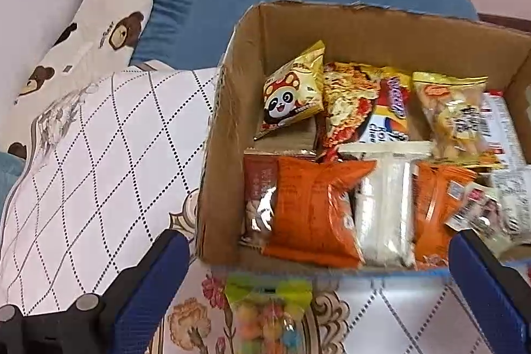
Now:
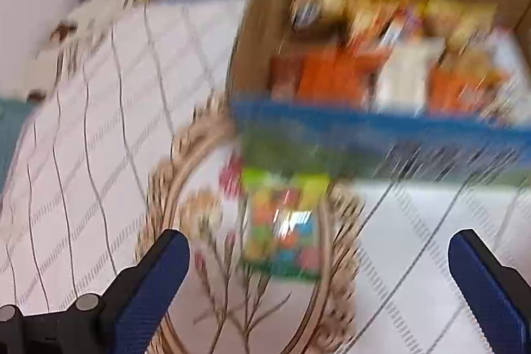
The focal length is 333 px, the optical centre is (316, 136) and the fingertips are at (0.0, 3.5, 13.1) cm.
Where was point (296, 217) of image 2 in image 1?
[282, 327]
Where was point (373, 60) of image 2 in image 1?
[355, 170]
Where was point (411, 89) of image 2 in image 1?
[396, 211]
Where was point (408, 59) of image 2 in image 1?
[392, 167]
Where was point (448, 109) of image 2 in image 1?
[434, 218]
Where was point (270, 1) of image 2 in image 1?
[241, 90]
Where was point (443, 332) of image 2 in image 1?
out of view
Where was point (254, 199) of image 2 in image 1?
[239, 314]
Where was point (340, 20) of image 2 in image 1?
[318, 111]
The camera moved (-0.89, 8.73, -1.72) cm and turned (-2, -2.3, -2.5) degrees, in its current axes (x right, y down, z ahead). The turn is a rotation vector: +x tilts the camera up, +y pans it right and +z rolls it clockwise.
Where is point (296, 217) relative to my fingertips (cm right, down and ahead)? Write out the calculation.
Same point in image 1: (282, 327)
Lens distortion: too large to triangulate
Estimated depth ~ 27.9 cm
Right of the camera ~ -1.8 cm
Down from the camera ~ 6.9 cm
Offset = (right, down, depth) - fingertips = (-1.8, 6.9, 27.9) - (0.0, 3.5, 13.1) = (-1.8, 3.4, 14.8) cm
Between the fingers? no
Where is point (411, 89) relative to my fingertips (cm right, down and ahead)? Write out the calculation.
Same point in image 1: (396, 211)
Lens distortion: small
Without the rotation = (396, 211) rotated by (2, 2.3, 2.5) degrees = (407, 203)
Shift in y = 203 - 89 = 114 px
Pixels from centre = 203 - 136 = 67 px
Depth = (focal length * move down - pixels from centre * move ahead) / shift = (333 * 8.73 - 67 * (-1.72)) / 114 = (2907.09 - (-115.24)) / 114 = 3022.33 / 114 = 26.5 cm
Right of the camera ~ 7.8 cm
Down from the camera ~ -3.9 cm
Offset = (right, down, depth) - fingertips = (7.8, -3.9, 26.5) - (0.0, 3.5, 13.1) = (7.8, -7.4, 13.4) cm
Between the fingers? no
